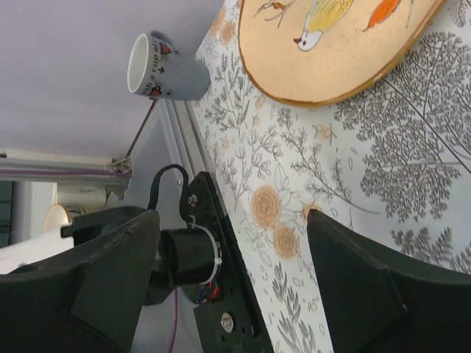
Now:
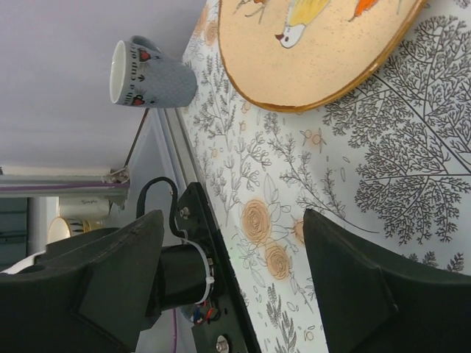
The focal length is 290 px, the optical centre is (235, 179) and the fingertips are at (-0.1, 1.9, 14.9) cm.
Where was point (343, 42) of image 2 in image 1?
[357, 48]
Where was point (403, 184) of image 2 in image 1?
[403, 172]
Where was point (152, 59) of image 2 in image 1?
[172, 54]
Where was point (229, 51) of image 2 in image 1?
[248, 50]
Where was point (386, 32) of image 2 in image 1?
[396, 42]
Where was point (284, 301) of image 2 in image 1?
[290, 277]
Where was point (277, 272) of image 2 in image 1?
[284, 252]
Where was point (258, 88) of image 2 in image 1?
[276, 85]
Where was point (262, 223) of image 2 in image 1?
[271, 208]
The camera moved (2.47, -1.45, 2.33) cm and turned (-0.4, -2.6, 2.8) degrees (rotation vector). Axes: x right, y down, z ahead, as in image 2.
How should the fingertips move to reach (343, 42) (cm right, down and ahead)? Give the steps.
In image 1: (357, 48)
Lens distortion: small
Without the rotation = (357, 48) rotated by (0.4, 2.6, -2.8) degrees = (366, 37)
Parallax in x = 366 - 343 = 23 px
Pixels from centre = 366 - 235 = 131 px
Depth = (focal length × move right - pixels from centre × move ahead) / parallax = (290 × 2.47 - 131 × 2.33) / 23 = (716.3 - 305.23) / 23 = 411.07 / 23 = 17.9 cm
Right of the camera = (x - centre x) × depth / focal length = (343 - 235) × 17.9 / 290 = 6.7 cm
Down from the camera = (y - centre y) × depth / focal length = (42 - 179) × 17.9 / 290 = -8.5 cm
Offset = (right, down, depth) - fingertips = (6.7, -8.5, 17.9) - (-0.1, 1.9, 14.9) = (6.8, -10.4, 3.0) cm
Between the fingers? no
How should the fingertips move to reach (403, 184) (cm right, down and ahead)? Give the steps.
In image 1: (403, 172)
Lens distortion: small
Without the rotation = (403, 172) rotated by (0.4, 2.6, -2.8) degrees = (420, 161)
Parallax in y = 161 - 184 = -23 px
Pixels from centre = 161 - 179 = -18 px
Depth = (focal length × move down - pixels from centre × move ahead) / parallax = (290 × (-1.45) - (-18) × 2.33) / (-23) = (-420.5 - (-41.94)) / (-23) = -378.56 / (-23) = 16.5 cm
Right of the camera = (x - centre x) × depth / focal length = (403 - 235) × 16.5 / 290 = 9.6 cm
Down from the camera = (y - centre y) × depth / focal length = (184 - 179) × 16.5 / 290 = 0.3 cm
Offset = (right, down, depth) - fingertips = (9.6, 0.3, 16.5) - (-0.1, 1.9, 14.9) = (9.7, -1.6, 1.6) cm
Between the fingers? no
